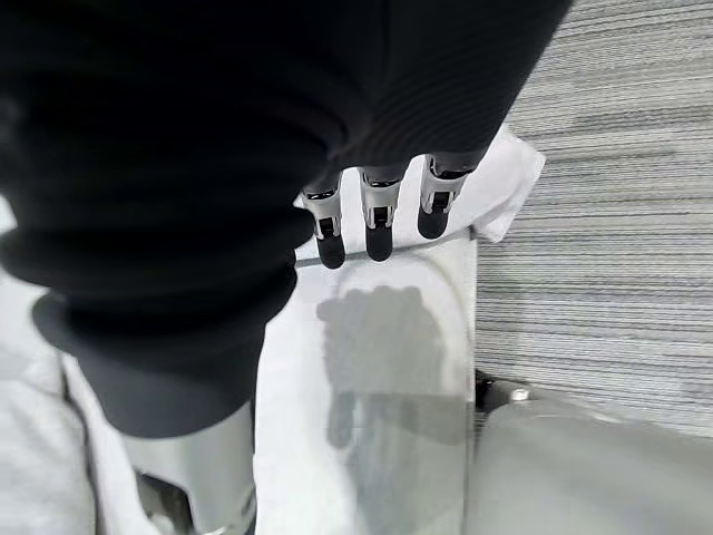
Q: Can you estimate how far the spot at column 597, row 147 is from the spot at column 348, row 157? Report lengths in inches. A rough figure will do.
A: Roughly 27 inches.
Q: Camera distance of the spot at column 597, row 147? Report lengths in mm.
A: Roughly 587 millimeters.
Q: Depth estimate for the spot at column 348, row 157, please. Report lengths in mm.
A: Roughly 86 millimeters.
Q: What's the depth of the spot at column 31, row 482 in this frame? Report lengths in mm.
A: Roughly 257 millimeters.
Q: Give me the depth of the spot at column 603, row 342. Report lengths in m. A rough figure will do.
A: Roughly 0.59 meters.
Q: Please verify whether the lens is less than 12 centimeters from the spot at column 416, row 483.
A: No.
